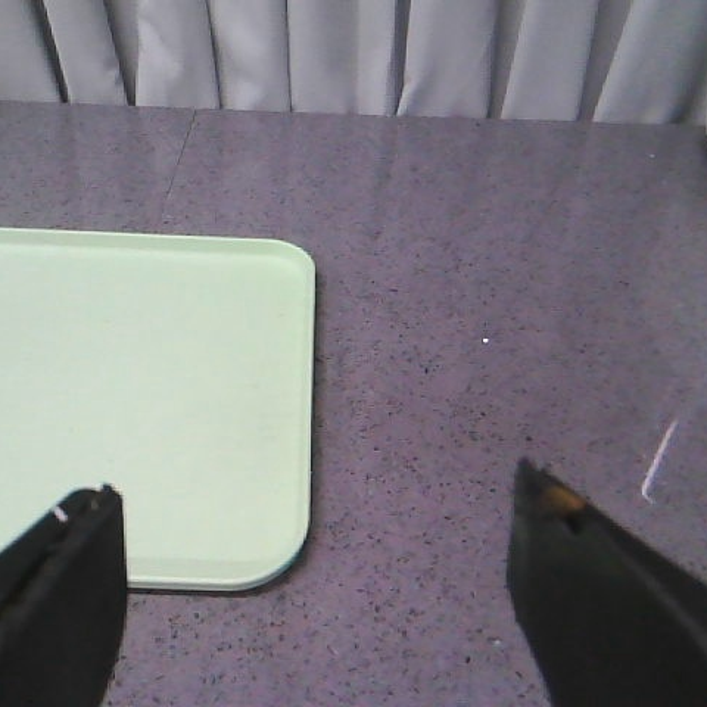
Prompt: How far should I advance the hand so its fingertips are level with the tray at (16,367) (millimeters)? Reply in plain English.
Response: Along the gripper's pointing direction, the tray at (16,367) lies ahead of the fingertips by 285 mm.

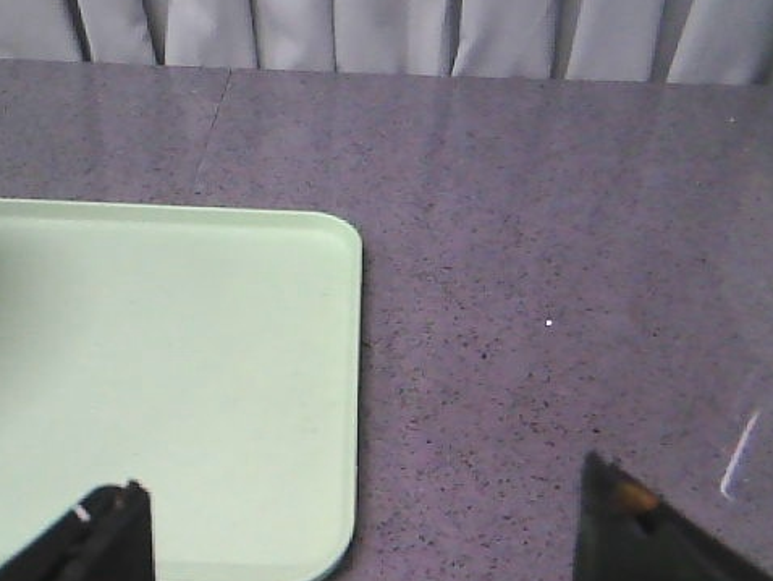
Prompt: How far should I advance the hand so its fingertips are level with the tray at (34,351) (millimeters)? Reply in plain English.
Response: Along the gripper's pointing direction, the tray at (34,351) lies ahead of the fingertips by 285 mm.

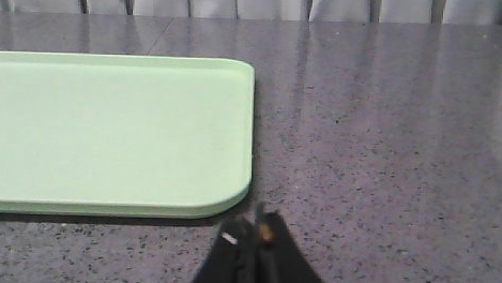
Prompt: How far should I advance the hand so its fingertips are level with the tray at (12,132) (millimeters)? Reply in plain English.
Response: Along the gripper's pointing direction, the tray at (12,132) lies ahead of the fingertips by 256 mm.

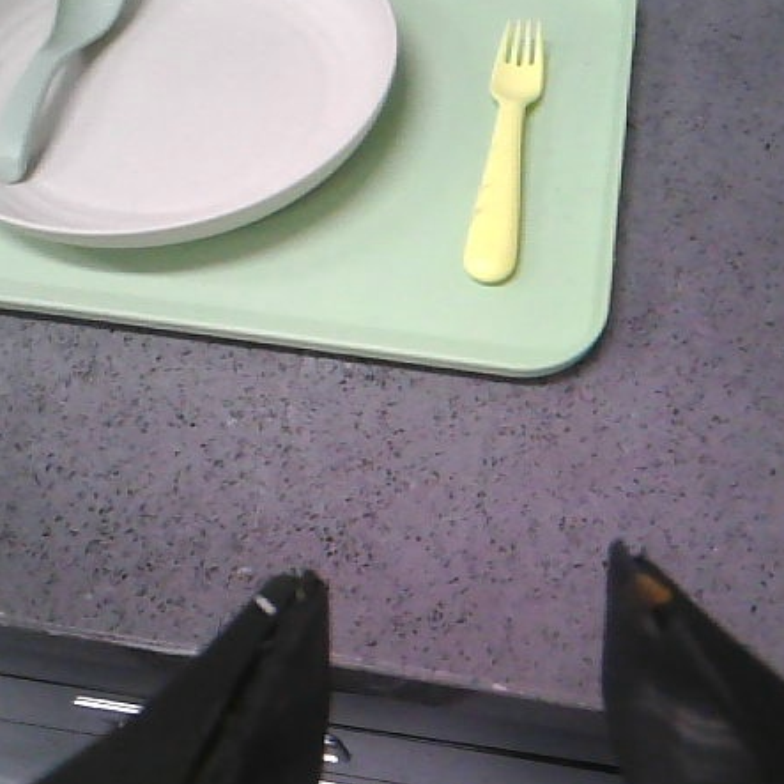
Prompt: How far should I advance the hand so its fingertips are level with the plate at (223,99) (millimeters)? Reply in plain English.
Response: Along the gripper's pointing direction, the plate at (223,99) lies ahead of the fingertips by 352 mm.

